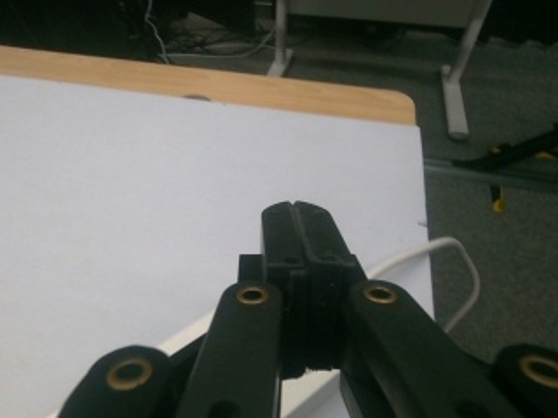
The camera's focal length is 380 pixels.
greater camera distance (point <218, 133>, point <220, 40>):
point <220, 40>
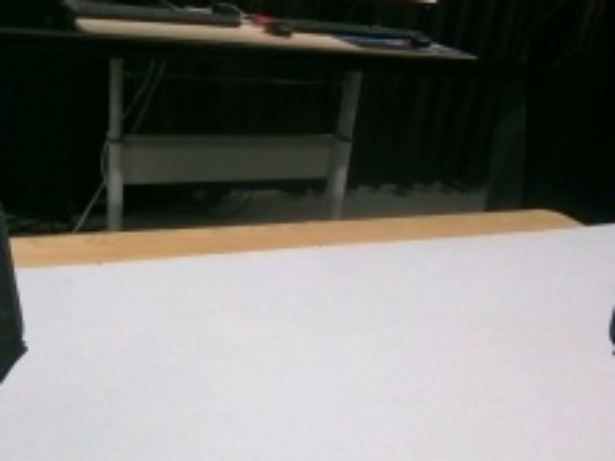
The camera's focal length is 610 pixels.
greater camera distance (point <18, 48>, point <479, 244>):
point <18, 48>
